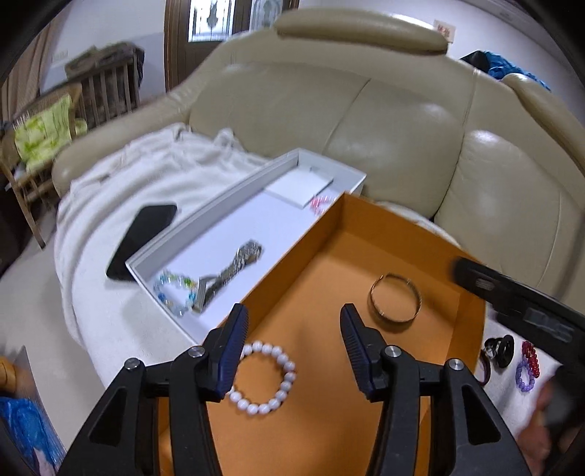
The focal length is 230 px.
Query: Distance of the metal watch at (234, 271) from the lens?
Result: 23.5 centimeters.
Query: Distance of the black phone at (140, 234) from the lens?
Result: 26.1 centimeters.
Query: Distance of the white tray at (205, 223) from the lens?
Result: 27.0 centimeters.
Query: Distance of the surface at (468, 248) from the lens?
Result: 30.4 centimeters.
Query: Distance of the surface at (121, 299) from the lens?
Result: 20.9 centimeters.
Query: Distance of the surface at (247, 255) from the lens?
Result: 24.7 centimeters.
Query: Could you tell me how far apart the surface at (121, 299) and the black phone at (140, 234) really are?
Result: 9.7 centimeters.
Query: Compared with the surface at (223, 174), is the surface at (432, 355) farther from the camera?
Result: No.
